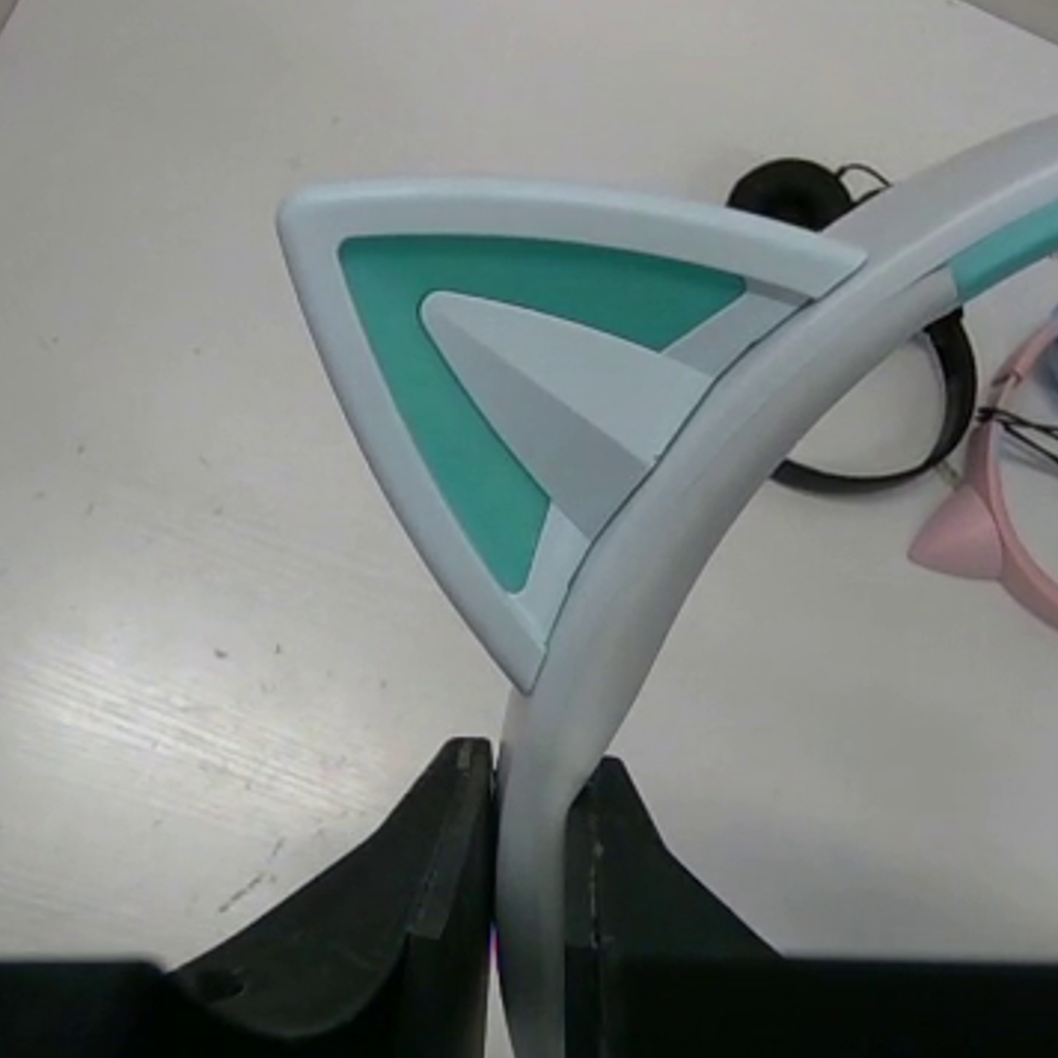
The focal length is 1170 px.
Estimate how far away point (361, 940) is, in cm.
8.4
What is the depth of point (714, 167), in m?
0.646
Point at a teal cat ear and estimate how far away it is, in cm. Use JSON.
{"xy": [518, 340], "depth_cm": 10.9}
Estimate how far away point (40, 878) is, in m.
0.500
